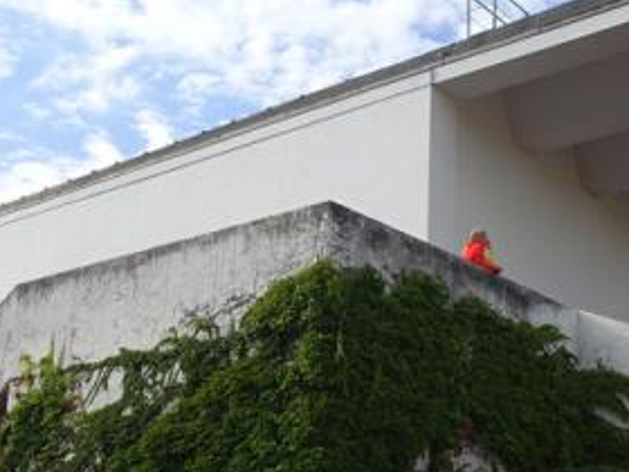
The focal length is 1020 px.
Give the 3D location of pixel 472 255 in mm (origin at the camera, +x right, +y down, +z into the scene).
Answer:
(1992, 240, 12681)

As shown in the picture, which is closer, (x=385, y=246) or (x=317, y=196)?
(x=385, y=246)

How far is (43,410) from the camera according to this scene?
12343mm

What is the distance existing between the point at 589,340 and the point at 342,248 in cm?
499

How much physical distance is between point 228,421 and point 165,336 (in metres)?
1.73

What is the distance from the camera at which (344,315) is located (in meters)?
9.75

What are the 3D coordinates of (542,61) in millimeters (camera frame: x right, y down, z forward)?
(3265, -2486, 14532)

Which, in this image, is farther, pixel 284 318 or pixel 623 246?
pixel 623 246

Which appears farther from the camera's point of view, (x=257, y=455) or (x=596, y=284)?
(x=596, y=284)

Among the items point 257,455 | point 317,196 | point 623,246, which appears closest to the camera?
point 257,455

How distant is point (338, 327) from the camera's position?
9.71m

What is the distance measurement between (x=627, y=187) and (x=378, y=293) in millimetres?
9715

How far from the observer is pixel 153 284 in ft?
38.5

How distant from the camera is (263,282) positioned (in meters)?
10.6

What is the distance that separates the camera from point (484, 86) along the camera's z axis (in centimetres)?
1495

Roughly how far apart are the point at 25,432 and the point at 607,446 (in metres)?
7.13

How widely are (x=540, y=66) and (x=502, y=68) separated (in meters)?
0.55

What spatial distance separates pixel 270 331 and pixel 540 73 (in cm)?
681

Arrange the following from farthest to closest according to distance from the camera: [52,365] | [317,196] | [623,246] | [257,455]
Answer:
1. [623,246]
2. [317,196]
3. [52,365]
4. [257,455]

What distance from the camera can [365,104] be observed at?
15.6 m

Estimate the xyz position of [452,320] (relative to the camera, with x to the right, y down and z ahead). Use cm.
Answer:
(152, 93, 1110)

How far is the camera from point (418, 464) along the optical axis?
10.2m

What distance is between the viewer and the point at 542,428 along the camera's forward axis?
11833mm
